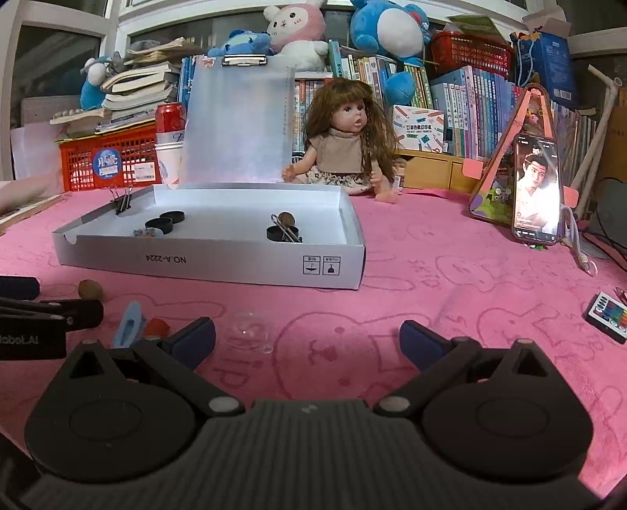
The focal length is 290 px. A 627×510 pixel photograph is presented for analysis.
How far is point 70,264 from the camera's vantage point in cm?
21.9

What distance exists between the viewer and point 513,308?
19.4 centimetres

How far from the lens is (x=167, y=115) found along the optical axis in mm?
483

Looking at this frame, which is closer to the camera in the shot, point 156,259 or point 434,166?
point 156,259

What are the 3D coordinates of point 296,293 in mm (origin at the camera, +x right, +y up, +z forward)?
(-9, -32, 210)

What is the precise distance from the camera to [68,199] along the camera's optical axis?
497 millimetres

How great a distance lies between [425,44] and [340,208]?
1.982ft

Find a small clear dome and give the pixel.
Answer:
[248,332]

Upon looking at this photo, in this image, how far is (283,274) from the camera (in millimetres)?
212

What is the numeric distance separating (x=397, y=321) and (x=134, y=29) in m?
1.12

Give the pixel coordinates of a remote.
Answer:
(606,315)

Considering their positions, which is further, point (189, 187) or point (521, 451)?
point (189, 187)

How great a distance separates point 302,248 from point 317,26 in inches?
25.96

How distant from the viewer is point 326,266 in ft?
0.68

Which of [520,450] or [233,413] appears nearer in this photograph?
[520,450]

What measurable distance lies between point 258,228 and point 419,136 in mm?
439

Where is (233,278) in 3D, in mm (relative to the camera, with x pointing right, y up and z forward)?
(-57, -22, 215)

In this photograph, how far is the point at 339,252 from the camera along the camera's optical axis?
0.669 feet

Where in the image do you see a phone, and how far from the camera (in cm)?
(536, 188), 32.6 cm

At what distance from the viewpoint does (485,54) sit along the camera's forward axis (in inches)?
19.82
